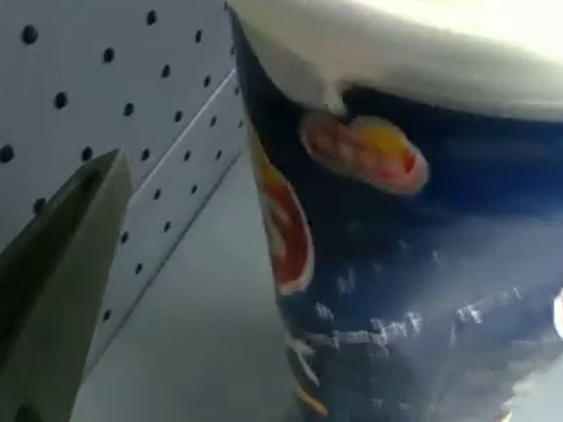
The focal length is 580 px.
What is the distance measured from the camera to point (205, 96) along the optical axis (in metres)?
0.27

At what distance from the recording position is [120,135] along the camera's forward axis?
22.4 centimetres

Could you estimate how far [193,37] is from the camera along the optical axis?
0.803 feet

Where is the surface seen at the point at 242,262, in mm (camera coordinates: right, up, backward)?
(-19, -25, -281)

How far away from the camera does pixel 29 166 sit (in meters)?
0.19

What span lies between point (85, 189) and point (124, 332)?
6.62 inches

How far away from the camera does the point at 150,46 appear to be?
22.2cm

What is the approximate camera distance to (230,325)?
0.26 meters

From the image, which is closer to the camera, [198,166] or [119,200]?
[119,200]

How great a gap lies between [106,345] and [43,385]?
0.598 feet

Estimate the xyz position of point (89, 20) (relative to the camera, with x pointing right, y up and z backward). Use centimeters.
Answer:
(-6.3, 6.2, -18.9)

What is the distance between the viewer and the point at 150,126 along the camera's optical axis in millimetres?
240

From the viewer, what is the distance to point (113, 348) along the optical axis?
25.9cm

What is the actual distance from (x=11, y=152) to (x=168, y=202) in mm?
98

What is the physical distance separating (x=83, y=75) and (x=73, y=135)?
0.069 feet

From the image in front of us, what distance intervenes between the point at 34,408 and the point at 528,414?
7.81 inches

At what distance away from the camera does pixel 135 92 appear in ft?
0.73

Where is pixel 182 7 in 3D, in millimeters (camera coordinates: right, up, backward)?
(-39, 81, -231)
